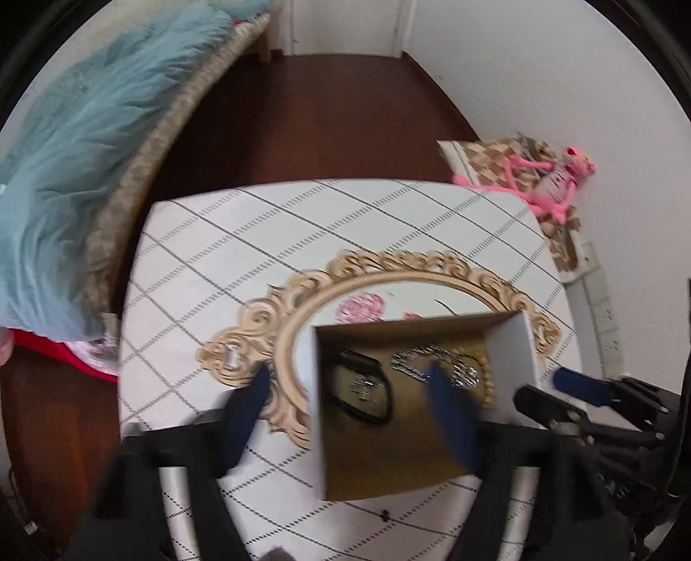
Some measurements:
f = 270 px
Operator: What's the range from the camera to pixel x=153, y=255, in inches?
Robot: Roughly 10 inches
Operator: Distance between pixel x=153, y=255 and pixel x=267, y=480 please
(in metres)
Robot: Roughly 0.27 metres
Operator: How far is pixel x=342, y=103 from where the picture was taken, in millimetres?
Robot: Roughly 1088 millimetres
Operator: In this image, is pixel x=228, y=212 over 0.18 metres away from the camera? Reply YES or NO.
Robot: YES
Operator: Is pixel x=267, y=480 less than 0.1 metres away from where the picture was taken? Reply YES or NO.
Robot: NO
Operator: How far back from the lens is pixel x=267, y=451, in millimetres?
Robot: Roughly 196 millimetres
